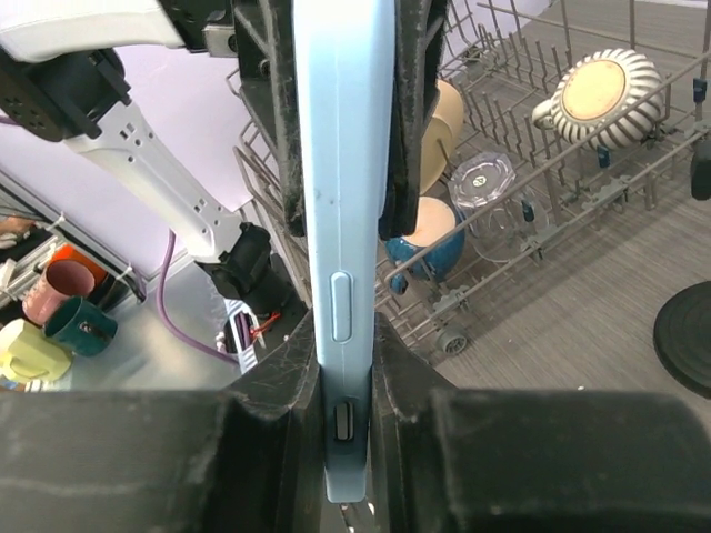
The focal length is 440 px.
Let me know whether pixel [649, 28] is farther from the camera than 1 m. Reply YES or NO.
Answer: NO.
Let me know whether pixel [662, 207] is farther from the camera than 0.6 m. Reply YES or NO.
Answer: NO.
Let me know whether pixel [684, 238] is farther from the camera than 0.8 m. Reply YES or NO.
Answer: NO.
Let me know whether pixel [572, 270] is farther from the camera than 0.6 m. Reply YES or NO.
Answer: NO.
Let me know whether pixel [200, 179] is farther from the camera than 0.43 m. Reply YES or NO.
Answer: YES.
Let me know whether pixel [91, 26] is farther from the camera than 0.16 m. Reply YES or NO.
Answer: YES.
